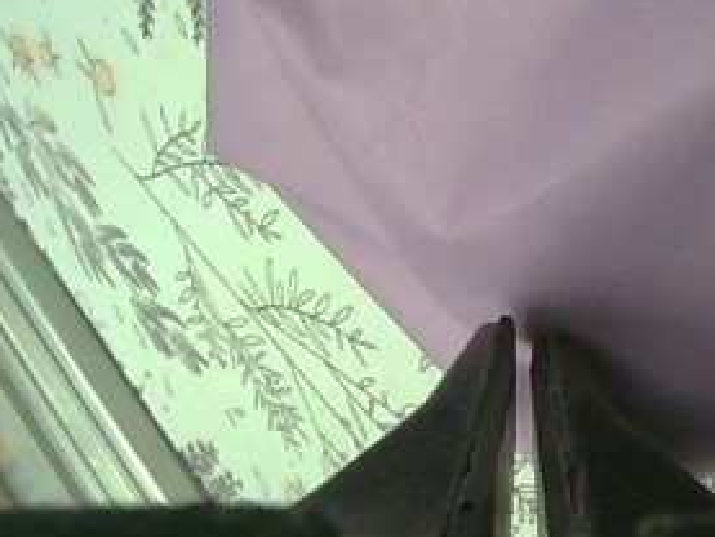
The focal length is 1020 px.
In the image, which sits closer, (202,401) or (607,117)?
(607,117)

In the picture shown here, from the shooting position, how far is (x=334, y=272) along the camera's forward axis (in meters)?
0.197

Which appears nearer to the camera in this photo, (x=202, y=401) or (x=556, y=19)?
(x=556, y=19)

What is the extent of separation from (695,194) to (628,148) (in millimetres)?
11

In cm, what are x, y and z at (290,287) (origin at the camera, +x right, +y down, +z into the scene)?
(-1.3, 0.4, 21.2)

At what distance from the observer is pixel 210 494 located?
288 mm

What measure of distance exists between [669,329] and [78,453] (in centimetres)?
27.9

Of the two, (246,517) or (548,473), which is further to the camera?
(548,473)

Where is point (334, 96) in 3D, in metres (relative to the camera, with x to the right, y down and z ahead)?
(-0.003, -0.028, 0.168)

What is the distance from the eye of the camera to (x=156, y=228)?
0.821ft

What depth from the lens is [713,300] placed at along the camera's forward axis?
122mm

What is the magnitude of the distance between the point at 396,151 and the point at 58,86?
13.0 centimetres

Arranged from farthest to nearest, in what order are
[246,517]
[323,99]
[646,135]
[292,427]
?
[292,427] > [323,99] > [646,135] > [246,517]

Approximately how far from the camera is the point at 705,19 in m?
0.110

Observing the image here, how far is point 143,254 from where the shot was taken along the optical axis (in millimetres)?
261

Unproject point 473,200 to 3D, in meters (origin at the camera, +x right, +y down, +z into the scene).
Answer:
(0.018, -0.010, 0.151)

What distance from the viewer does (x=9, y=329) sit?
1.221 feet

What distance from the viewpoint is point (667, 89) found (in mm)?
117

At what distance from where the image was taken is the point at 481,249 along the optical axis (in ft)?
0.498

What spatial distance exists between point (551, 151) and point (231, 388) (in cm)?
13.7

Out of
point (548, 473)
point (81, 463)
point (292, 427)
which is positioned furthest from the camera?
point (81, 463)
